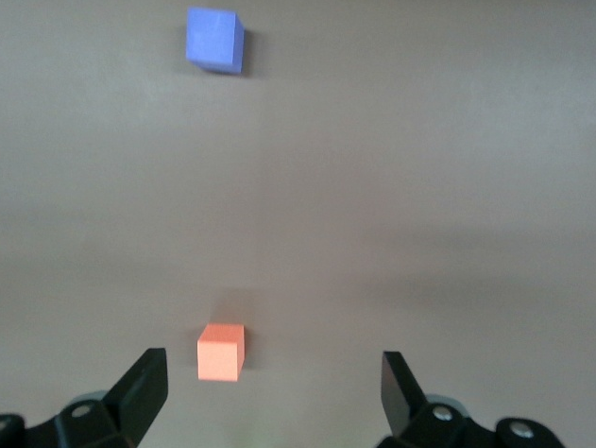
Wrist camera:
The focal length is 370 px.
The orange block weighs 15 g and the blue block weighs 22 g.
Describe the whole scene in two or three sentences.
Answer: Two small blocks, one blue and one orange, rest on a plain grey surface. The blue one is near the top of the view and the orange one is lower down. The black fingers of a gripper reach in from the bottom left and bottom right corners.
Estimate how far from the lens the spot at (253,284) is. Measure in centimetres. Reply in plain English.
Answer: Depth: 58.8 centimeters.
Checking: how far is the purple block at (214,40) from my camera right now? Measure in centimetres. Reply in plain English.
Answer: Its depth is about 45.5 centimeters.
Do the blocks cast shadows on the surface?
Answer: Yes, they do.
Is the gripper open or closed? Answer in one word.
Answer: Open
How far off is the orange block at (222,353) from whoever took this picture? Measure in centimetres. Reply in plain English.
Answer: Its depth is about 55.6 centimeters.
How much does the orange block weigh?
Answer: The orange block weighs 15 g.
